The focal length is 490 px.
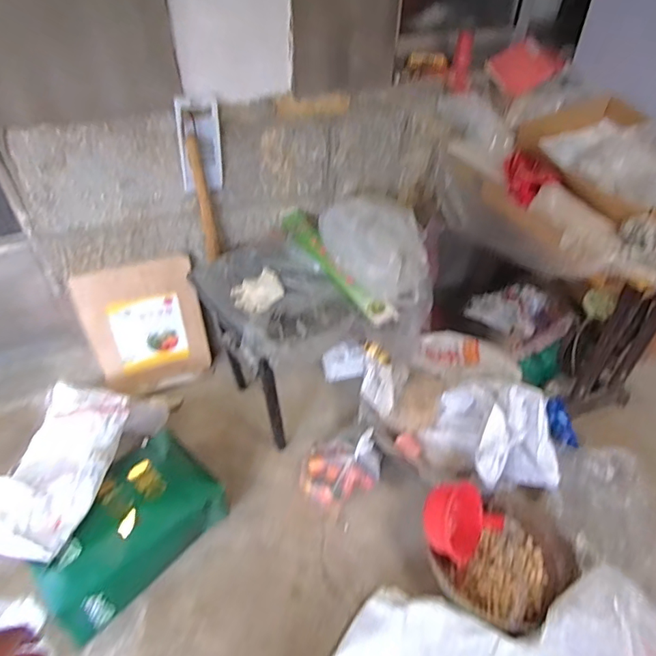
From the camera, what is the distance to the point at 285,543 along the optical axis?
139.2cm

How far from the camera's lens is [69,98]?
108.3 centimetres

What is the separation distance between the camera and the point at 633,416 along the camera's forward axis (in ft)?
5.49

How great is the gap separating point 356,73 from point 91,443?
1222mm

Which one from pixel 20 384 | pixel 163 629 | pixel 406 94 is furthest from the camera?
pixel 20 384

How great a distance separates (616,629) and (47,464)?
54.88 inches

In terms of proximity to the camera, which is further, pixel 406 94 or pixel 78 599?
pixel 406 94

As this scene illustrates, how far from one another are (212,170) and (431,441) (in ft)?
3.22

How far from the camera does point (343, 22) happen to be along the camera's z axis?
118.2 cm

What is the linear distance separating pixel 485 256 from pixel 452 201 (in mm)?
515

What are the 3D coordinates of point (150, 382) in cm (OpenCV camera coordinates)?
(-59.5, 16.9, 167.9)

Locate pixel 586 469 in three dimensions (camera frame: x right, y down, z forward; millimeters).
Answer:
(733, 389, 1411)

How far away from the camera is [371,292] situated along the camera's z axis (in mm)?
1262

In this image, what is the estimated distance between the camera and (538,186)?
1212 millimetres

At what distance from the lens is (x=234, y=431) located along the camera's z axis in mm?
1651

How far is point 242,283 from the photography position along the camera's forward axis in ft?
4.30

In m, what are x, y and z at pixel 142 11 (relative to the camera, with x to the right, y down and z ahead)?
(-0.408, -0.702, 1.007)

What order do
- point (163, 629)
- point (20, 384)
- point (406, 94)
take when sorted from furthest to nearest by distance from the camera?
point (20, 384) > point (406, 94) > point (163, 629)

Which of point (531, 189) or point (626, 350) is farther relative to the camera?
point (626, 350)

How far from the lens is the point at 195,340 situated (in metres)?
1.63

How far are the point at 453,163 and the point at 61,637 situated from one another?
1593mm

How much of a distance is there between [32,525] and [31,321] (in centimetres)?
80.5
